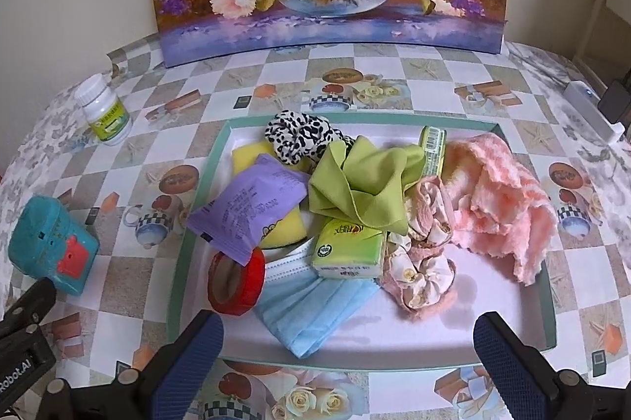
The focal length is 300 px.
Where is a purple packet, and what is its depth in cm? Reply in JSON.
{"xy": [259, 195], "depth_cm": 20.0}
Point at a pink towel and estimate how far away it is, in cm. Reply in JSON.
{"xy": [505, 213], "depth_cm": 19.9}
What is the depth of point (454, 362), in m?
0.199
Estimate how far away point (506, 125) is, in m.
0.323
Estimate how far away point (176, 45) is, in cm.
40.0
